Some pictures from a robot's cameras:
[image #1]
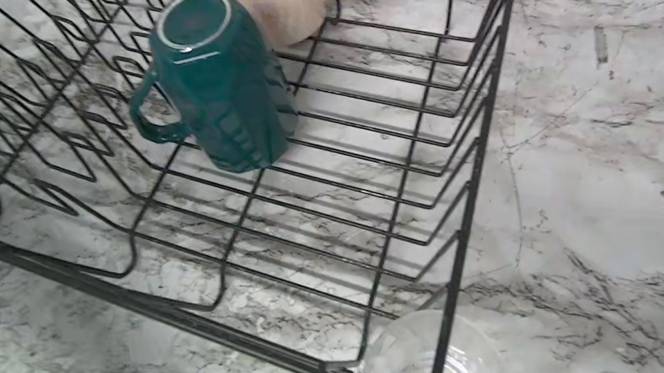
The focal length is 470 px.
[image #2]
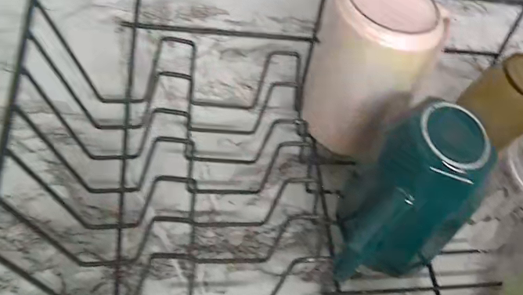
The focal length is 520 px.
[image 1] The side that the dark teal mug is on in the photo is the left.
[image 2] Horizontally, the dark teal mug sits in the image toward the right.
